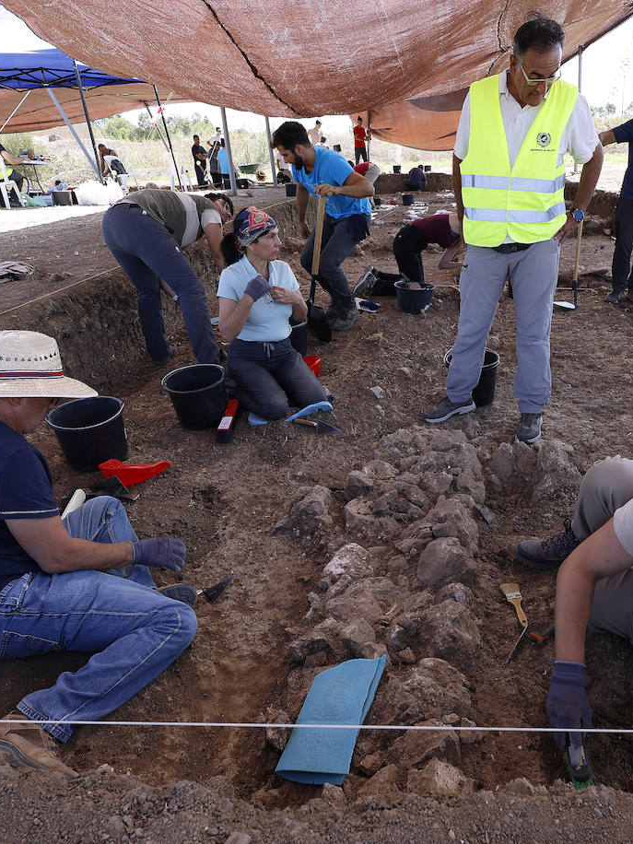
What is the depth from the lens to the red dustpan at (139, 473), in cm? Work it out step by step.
Edge pixels: (99, 465), (169, 467)
Physical span across the line of sight: about 37.2 cm
Span in the image = sqrt((169 - 99)^2 + (467 - 465)^2) = 70 px
Focal length: about 600 px
Distance from the camera = focal length * physical span / span in the image = 600 * 37.2 / 70 = 318.9 cm
